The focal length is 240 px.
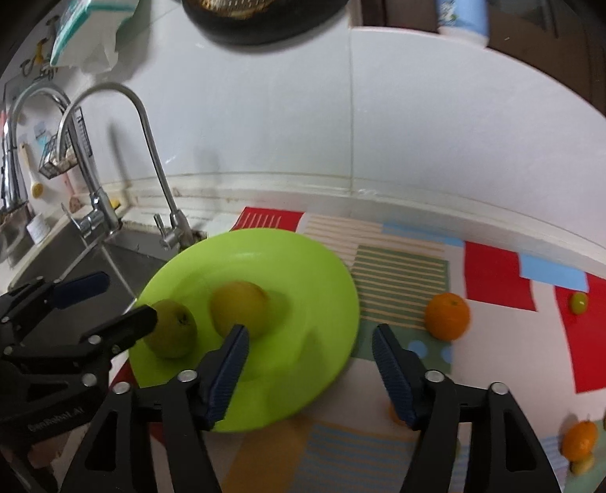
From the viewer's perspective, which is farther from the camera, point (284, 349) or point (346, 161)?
point (346, 161)

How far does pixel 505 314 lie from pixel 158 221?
417mm

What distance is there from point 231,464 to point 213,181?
364 mm

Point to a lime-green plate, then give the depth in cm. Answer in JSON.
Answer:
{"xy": [307, 267], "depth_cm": 23.6}

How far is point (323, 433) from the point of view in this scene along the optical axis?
0.417 feet

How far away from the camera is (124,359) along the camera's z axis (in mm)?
166

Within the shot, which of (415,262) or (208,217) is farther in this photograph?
(208,217)

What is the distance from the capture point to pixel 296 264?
0.796 feet

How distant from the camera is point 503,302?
186 millimetres

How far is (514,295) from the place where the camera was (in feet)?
0.618

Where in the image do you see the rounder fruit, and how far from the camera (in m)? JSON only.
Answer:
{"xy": [239, 309], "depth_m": 0.181}

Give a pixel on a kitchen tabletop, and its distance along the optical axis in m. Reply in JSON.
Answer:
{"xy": [405, 290], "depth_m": 0.217}

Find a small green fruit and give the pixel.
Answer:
(578, 303)

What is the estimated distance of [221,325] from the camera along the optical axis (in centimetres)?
18.1

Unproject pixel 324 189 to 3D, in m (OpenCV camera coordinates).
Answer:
(0.027, -0.073, 0.302)

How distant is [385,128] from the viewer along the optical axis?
232mm

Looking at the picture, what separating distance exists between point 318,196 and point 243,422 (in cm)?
25.8

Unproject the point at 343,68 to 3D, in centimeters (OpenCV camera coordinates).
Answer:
(4.0, -19.0, 20.3)

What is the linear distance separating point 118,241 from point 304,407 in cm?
46.4

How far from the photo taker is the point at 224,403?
0.241 ft

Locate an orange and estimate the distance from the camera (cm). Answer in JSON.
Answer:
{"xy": [447, 316], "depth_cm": 16.0}

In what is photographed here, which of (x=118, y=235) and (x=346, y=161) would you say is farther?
(x=118, y=235)
